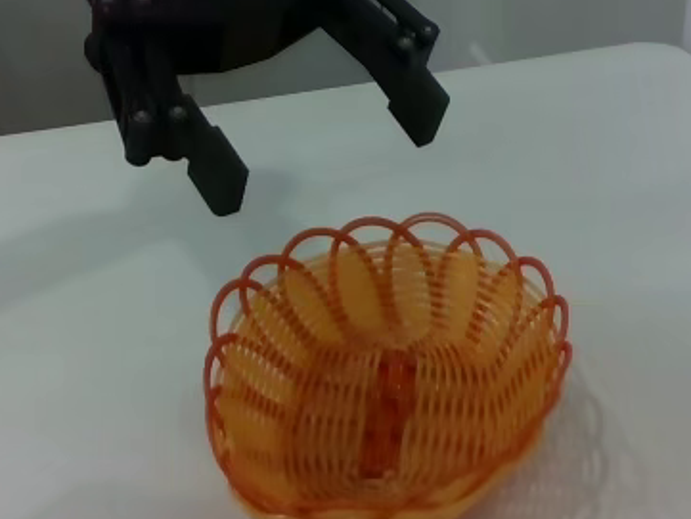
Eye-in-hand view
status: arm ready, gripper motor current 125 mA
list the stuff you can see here woven basket, black gripper, white table
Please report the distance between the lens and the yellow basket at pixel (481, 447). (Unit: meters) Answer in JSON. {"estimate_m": 0.450}
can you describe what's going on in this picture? a woven orange and yellow basket with a looped rim sits on a white surface. a black gripper with two open fingers hangs above it, not holding anything. there's a grey backdrop behind the table.
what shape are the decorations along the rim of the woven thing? they're rounded, overlapping loops, kind of like petals.
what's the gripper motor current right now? the gripper motor current is 125 mA.
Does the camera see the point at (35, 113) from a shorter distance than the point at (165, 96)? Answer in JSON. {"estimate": false}
